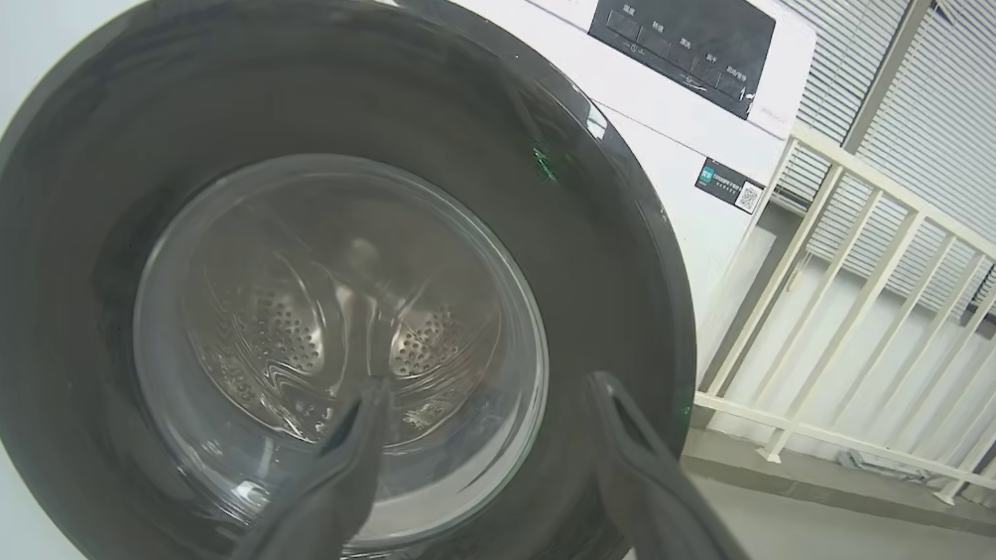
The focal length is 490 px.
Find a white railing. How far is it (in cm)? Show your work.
Pixel: (911, 390)
Opposite edges: (833, 444), (969, 229)
Apparent span = √((969 − 833)² + (444 − 229)²) = 254 px
True span ≈ 82.8 cm
Distance from the camera = focal length × true span / apparent span = 490 × 82.8 / 254 = 159.7 cm
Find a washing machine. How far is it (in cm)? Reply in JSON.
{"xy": [290, 179], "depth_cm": 34.3}
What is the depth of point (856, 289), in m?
1.536
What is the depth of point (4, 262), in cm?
28.6
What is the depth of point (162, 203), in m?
0.317
